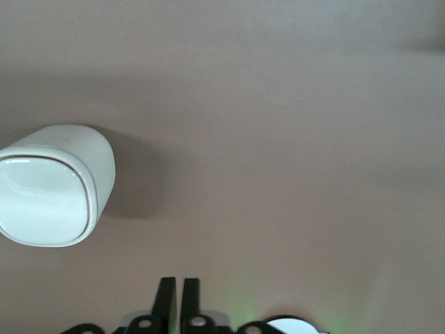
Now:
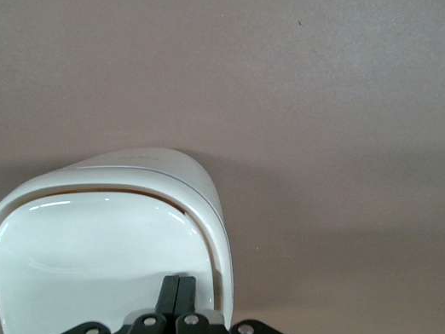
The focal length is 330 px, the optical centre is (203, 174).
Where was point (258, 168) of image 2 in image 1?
[138, 137]
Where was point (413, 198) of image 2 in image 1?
[226, 161]
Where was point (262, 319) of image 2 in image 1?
[143, 222]
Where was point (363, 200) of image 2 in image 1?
[198, 160]
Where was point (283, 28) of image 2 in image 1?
[151, 59]
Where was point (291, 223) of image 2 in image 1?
[158, 170]
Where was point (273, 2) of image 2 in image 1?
[145, 44]
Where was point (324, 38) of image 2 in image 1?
[175, 67]
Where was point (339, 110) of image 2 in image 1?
[184, 109]
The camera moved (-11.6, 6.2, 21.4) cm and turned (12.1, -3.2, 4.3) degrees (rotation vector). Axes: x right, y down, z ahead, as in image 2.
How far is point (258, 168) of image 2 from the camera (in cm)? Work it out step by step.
In image 1: (138, 137)
Lens distortion: small
With the camera's turn undone = (138, 137) rotated by (-12.1, 3.2, -4.3) degrees = (157, 211)
Shift in x = 157 - 258 = -101 px
Pixels from centre = 157 - 203 = -46 px
Depth = (focal length * move right - pixels from centre * move ahead) / shift = (330 * (-11.6) - (-46) * 21.4) / (-101) = (-3828 - (-984.4)) / (-101) = -2843.6 / (-101) = 28.2 cm
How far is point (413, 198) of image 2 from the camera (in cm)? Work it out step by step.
In image 1: (226, 161)
Lens distortion: small
With the camera's turn undone = (226, 161) rotated by (-12.1, 3.2, -4.3) degrees = (247, 229)
Shift in x = 247 - 413 = -166 px
Pixels from centre = 247 - 203 = 44 px
Depth = (focal length * move right - pixels from centre * move ahead) / shift = (330 * (-11.6) - 44 * 21.4) / (-166) = (-3828 - 941.6) / (-166) = -4769.6 / (-166) = 28.7 cm
